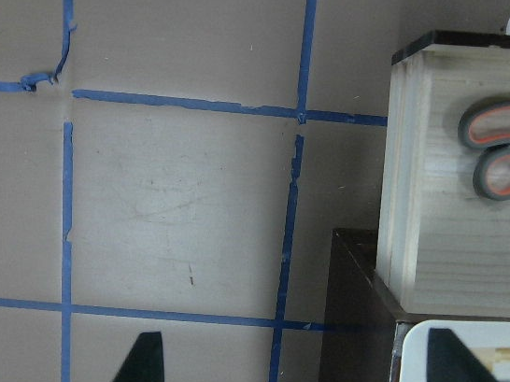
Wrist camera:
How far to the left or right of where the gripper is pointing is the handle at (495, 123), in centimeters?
Right by 17.5 cm
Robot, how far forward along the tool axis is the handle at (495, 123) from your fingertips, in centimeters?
19.0 cm
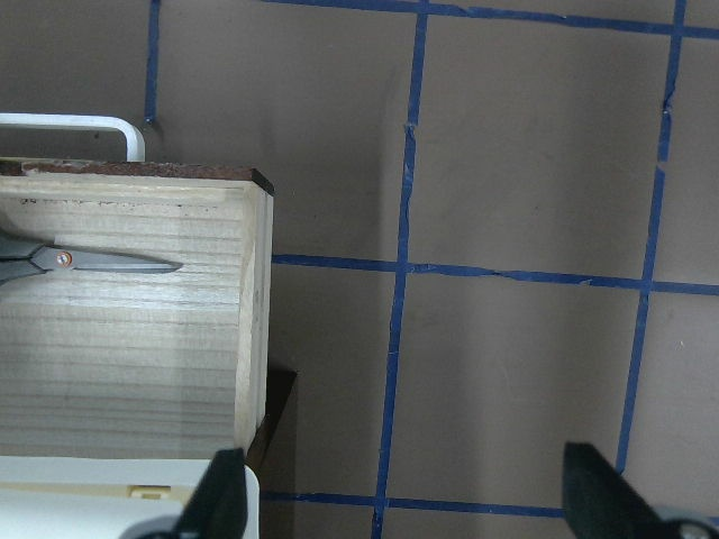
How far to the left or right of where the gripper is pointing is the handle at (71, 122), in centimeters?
Left by 20.9 cm
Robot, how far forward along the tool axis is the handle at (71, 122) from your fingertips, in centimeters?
20.3 cm
